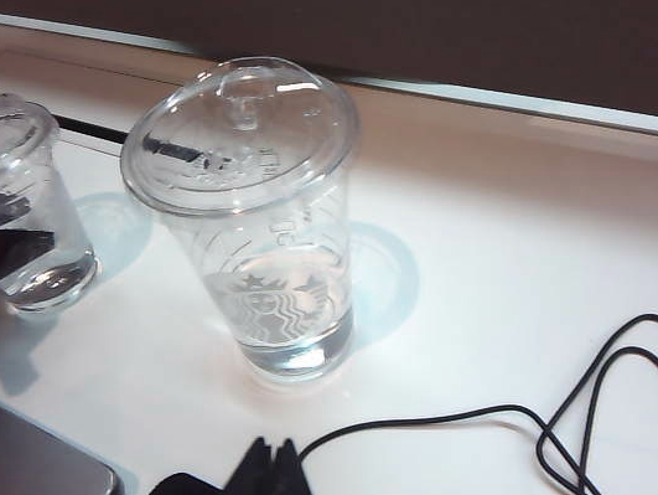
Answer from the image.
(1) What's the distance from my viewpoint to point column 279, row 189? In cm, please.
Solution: 20.1 cm
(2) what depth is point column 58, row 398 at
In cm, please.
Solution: 32.2 cm
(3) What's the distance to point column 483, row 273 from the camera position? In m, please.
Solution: 0.344 m
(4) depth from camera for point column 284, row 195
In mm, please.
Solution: 200 mm
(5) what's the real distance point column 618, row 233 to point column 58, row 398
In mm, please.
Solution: 347 mm
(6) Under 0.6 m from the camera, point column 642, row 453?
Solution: yes
